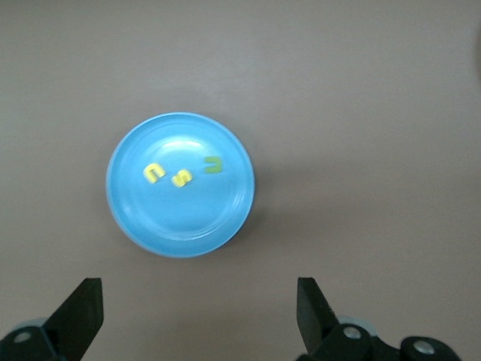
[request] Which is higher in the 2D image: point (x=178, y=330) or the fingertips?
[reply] In the 2D image, the fingertips appear higher than point (x=178, y=330).
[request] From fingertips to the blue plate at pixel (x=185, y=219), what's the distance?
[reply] I'd put it at 30.5 centimeters.
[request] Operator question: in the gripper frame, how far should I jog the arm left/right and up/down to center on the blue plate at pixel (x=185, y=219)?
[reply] Move 4.1 centimeters left and 4.8 centimeters down.
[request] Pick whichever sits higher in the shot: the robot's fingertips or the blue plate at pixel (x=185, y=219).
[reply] The blue plate at pixel (x=185, y=219) is higher in the shot.
